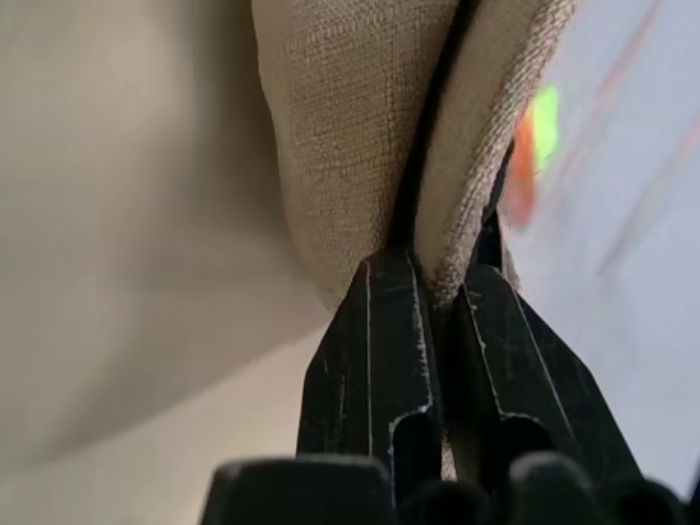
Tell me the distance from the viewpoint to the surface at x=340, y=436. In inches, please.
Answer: 2.4 inches
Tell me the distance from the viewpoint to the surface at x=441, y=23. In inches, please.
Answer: 3.5 inches
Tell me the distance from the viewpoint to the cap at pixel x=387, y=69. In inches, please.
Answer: 3.7 inches
